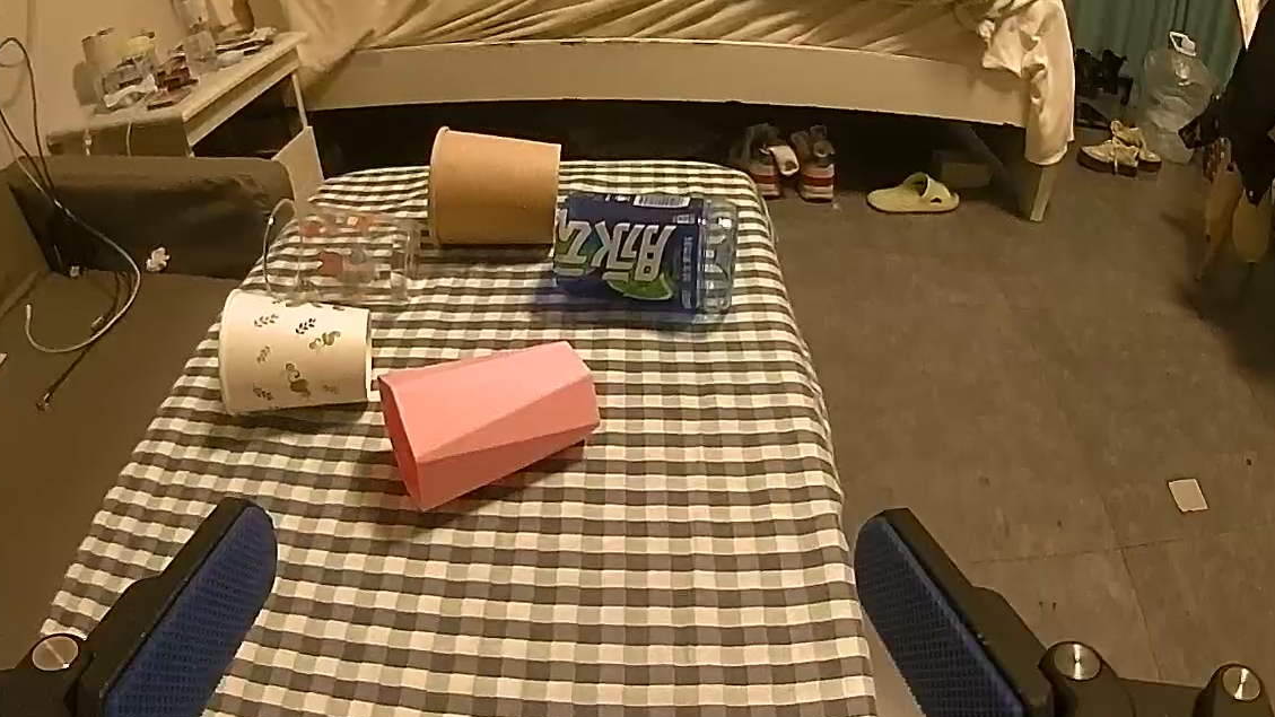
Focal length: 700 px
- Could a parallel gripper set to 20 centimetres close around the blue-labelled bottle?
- Yes.
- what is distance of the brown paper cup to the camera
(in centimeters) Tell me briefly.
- Maybe 46.6 centimetres.
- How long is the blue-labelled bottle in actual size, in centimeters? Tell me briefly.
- Maybe 11.1 centimetres.
